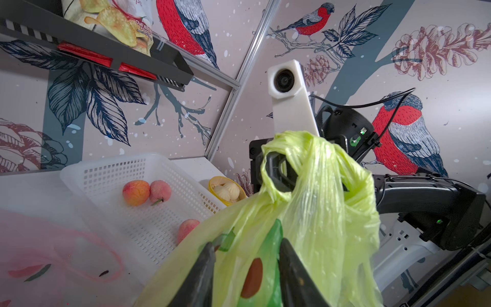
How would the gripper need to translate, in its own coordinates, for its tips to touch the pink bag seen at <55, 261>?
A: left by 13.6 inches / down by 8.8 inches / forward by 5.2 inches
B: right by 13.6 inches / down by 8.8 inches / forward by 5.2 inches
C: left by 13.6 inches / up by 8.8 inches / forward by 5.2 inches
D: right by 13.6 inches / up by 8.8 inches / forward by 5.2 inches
A
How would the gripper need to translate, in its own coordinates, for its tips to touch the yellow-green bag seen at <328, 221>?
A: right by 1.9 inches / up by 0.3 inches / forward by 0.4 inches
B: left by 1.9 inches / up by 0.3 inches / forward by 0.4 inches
A
